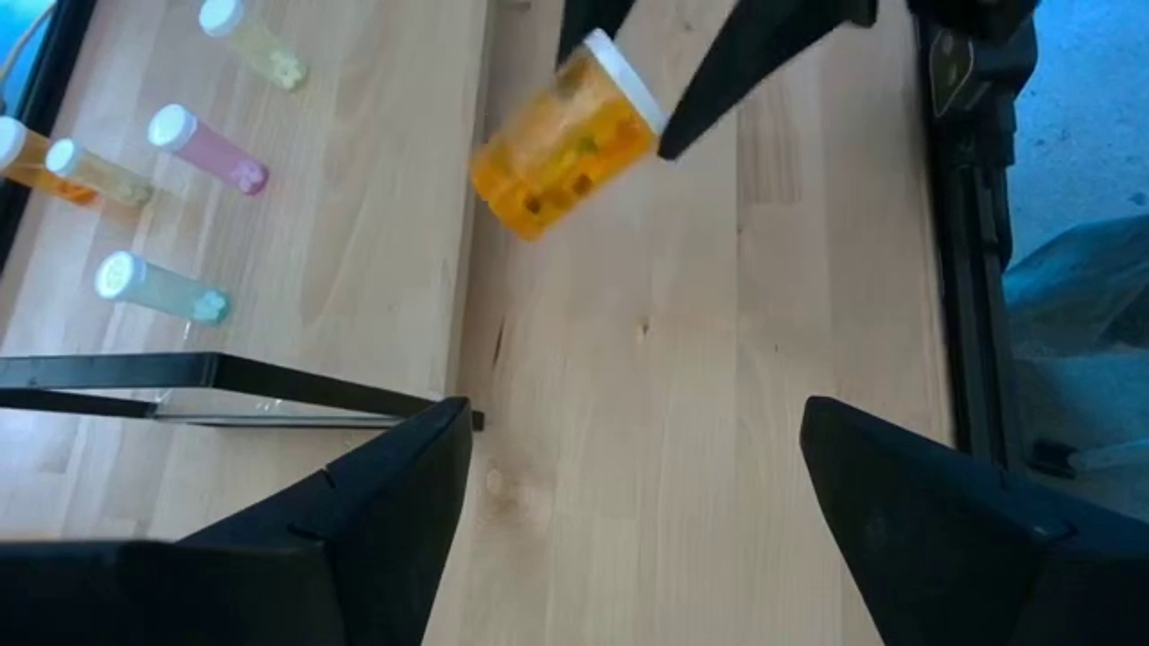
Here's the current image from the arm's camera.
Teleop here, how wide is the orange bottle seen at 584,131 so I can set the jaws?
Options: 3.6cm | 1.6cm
3.6cm

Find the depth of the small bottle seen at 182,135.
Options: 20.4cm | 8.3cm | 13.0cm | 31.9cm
31.9cm

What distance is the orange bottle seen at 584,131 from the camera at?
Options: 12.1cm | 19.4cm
19.4cm

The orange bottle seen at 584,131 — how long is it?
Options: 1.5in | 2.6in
2.6in

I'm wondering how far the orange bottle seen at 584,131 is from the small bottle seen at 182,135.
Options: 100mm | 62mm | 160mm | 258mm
258mm

